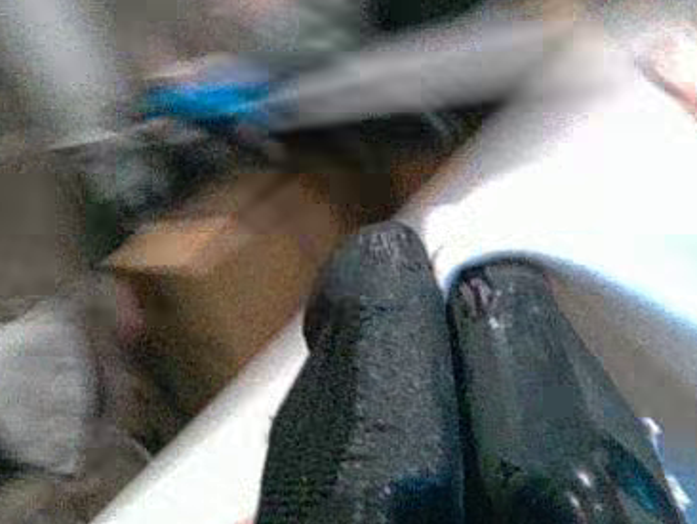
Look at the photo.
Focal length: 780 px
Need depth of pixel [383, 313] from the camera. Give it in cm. 7.5 cm
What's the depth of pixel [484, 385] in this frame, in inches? 2.7 in
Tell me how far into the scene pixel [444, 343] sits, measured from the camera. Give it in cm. 7.3 cm
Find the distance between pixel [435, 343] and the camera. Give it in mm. 72 mm
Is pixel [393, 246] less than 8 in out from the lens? yes
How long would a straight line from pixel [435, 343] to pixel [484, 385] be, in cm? 0.6 cm
